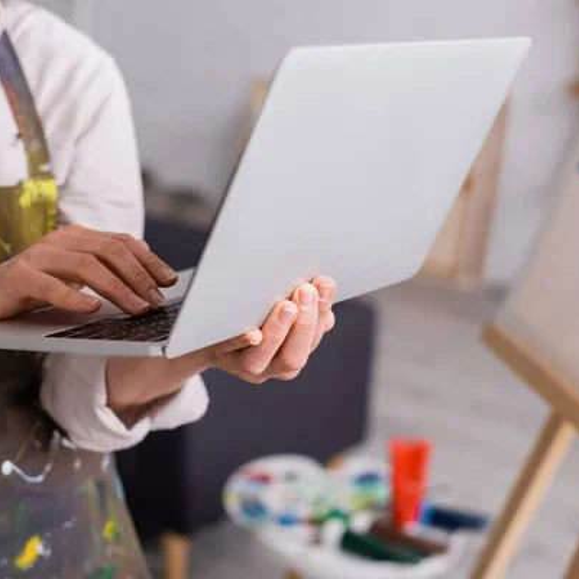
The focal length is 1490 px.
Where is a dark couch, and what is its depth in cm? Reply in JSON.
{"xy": [248, 416], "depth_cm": 243.2}
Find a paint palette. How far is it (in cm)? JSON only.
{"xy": [303, 491], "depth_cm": 226.1}
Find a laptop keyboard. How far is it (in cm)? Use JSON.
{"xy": [128, 326], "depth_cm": 101.8}
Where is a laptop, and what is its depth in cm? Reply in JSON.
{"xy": [311, 194], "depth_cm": 97.0}
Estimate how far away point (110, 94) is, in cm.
123.8
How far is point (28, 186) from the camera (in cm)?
121.4
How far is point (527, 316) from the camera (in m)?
1.615
